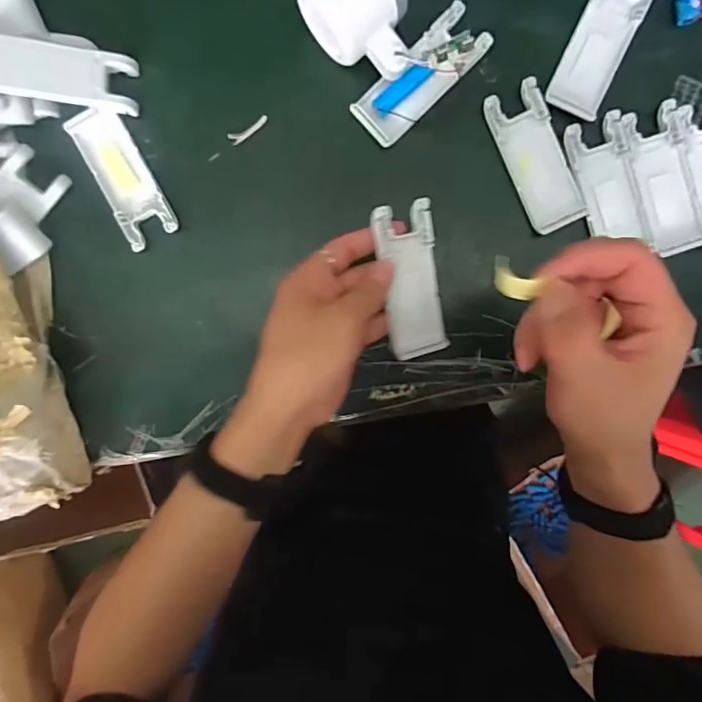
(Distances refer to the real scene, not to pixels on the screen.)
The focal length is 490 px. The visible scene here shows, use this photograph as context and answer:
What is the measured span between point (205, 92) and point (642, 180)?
33.1 centimetres

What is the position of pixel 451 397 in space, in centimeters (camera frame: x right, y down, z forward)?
(7.8, 3.6, 38.1)

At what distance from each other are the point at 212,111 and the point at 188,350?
18.2 centimetres

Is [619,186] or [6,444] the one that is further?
[619,186]

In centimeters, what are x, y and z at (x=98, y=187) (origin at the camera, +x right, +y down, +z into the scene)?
(-19.2, -12.3, 37.0)

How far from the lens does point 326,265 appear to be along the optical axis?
31.6 cm

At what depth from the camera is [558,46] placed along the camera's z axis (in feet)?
1.19

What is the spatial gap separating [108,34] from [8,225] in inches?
6.35

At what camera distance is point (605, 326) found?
0.831ft

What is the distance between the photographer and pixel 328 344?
293mm

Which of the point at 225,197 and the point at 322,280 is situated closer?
the point at 322,280

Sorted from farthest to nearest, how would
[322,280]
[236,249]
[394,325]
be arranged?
1. [236,249]
2. [394,325]
3. [322,280]

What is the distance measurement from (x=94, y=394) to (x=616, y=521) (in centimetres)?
38.9

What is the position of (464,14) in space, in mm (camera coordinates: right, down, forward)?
(80, -238, 355)

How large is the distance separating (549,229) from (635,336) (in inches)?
5.93

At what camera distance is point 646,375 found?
0.776ft

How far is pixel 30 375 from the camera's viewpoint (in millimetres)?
355

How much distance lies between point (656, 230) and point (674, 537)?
0.22 metres

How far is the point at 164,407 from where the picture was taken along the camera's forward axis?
0.39m

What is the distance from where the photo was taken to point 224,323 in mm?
386

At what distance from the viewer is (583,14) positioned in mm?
360

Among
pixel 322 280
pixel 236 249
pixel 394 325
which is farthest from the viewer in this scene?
pixel 236 249
